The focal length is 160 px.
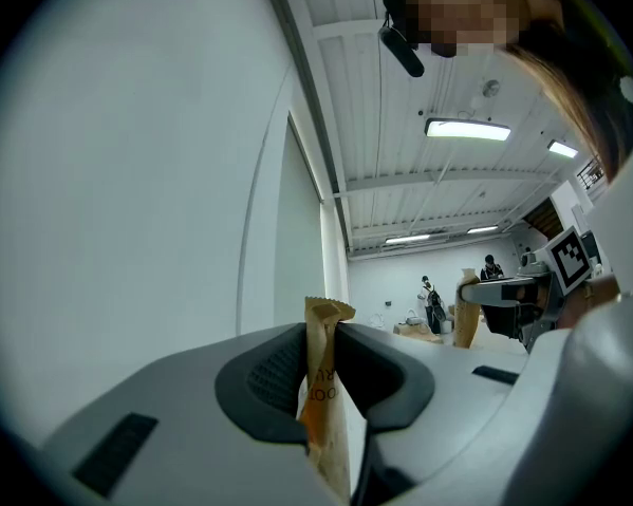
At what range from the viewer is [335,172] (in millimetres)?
2177

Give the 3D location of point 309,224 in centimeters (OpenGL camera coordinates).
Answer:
(-7.5, 28.5, -157.3)

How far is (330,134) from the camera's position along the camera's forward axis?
142.7 centimetres

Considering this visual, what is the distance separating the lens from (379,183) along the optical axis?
7.671ft

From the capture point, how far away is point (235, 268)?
0.21 meters

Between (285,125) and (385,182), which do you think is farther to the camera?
(385,182)

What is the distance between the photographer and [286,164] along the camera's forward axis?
1056mm

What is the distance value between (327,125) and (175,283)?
1778mm

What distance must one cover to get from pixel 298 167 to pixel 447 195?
333.3cm

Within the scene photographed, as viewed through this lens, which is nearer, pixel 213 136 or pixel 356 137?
pixel 213 136

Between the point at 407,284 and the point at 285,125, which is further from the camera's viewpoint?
the point at 407,284

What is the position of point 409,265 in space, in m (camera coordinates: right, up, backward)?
(3.133, -0.449, -4.918)

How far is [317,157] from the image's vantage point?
1581 millimetres

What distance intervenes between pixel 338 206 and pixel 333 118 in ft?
6.16

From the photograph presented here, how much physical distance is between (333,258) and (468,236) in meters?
5.46

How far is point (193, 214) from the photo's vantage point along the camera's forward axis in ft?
0.49

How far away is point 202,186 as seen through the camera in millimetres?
159

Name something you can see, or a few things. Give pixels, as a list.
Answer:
- paper packet [324, 400]
